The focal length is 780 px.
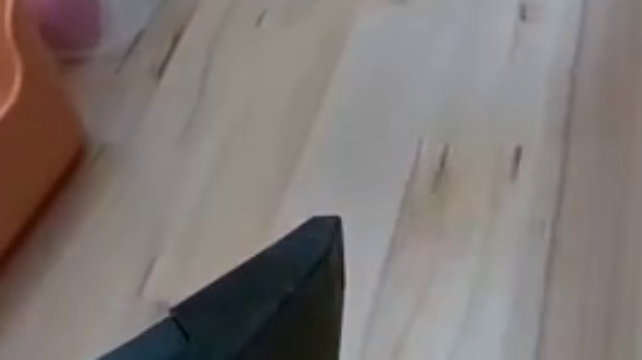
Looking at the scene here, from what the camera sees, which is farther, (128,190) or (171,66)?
(171,66)

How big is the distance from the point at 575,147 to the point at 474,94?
0.152 feet

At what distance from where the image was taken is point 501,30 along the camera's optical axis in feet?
1.025

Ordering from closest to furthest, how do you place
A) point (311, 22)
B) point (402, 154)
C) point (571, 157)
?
point (571, 157) → point (402, 154) → point (311, 22)

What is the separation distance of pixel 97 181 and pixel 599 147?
0.630 feet

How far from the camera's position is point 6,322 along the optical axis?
0.950ft

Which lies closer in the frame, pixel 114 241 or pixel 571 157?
pixel 571 157

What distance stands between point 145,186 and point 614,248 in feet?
0.576

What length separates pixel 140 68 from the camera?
0.353 metres

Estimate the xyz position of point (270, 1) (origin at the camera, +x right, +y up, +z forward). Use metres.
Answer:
(-0.022, 0.082, 0.359)

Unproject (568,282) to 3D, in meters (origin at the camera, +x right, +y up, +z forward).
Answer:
(0.079, -0.032, 0.241)

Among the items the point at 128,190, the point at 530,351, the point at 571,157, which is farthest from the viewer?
the point at 128,190

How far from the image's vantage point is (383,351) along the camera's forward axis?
24.5 centimetres

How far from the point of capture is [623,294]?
0.234 meters

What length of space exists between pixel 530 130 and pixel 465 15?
0.229 ft

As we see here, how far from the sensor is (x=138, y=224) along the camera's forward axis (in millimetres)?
301

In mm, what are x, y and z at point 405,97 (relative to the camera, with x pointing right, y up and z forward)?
(34, 33, 303)

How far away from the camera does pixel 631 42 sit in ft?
0.953

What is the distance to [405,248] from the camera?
0.264m

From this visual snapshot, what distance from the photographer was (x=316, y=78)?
12.68 inches

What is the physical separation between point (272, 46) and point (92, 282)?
121mm

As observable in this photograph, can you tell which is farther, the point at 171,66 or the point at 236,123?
the point at 171,66

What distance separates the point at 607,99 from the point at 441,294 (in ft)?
0.323
